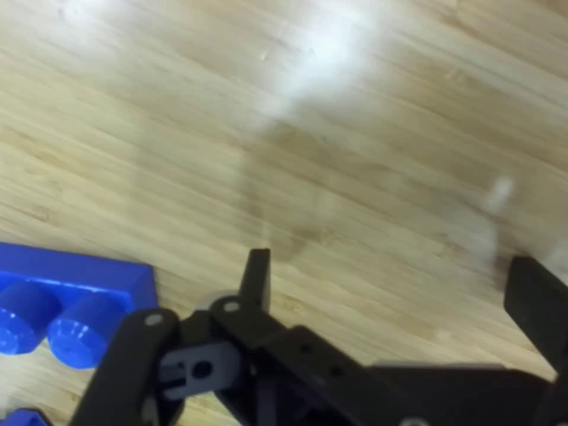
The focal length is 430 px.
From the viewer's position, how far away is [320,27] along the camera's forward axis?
0.428 feet

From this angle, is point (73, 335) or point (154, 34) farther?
point (73, 335)

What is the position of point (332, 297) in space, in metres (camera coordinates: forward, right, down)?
(0.184, 0.021, 0.036)

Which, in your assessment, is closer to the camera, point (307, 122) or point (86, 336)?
point (307, 122)

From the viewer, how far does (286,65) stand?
139mm

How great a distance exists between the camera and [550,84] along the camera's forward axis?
4.83 inches

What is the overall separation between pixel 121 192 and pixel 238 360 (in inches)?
3.98

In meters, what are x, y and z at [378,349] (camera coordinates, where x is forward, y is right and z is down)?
(0.194, 0.043, 0.062)

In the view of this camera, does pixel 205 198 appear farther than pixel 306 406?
Yes

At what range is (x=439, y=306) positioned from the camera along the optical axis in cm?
17.3

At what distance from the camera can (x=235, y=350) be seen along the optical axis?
10.6 cm

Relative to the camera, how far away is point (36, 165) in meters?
0.18

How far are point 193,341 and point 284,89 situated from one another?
83 millimetres

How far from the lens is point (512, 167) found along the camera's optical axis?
0.14 meters

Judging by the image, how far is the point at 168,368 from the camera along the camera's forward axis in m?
0.10

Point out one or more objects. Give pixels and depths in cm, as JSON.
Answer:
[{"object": "wooden table", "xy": [171, 118], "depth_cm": 15.8}]

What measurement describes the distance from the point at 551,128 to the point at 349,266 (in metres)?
0.09

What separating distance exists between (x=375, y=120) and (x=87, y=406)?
0.11 metres
